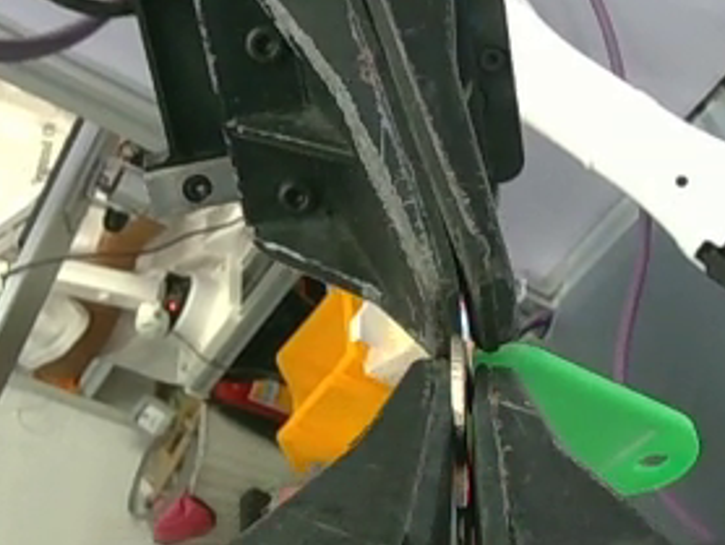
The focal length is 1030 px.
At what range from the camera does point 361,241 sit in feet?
0.591

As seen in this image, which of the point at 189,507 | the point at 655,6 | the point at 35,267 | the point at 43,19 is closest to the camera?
the point at 43,19

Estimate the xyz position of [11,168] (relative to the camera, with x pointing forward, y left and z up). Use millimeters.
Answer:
(1453, 472, 143)

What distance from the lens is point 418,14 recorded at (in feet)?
0.526

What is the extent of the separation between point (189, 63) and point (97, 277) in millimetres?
1280

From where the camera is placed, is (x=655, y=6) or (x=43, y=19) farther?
(x=655, y=6)

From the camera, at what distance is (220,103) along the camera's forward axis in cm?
19.9

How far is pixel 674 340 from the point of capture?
0.731m

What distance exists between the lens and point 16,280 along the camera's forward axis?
914 millimetres

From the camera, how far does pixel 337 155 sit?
184mm

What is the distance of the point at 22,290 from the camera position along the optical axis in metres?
0.920

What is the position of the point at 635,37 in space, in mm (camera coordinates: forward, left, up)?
(775, -211, 182)

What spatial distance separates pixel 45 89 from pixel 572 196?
412 mm

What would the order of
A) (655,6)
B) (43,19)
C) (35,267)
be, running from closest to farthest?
(43,19)
(655,6)
(35,267)

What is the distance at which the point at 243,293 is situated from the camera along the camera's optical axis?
1497 millimetres

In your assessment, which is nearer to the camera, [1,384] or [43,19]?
[43,19]

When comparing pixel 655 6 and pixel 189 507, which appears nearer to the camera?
pixel 655 6

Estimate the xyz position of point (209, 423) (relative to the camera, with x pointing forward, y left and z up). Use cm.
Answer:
(283.2, 40.2, -40.5)

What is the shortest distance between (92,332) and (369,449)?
1551 millimetres

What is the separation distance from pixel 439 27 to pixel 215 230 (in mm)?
1369

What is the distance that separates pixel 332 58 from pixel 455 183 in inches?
1.16

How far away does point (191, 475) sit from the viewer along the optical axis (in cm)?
274.6

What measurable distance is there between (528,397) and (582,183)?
0.735m
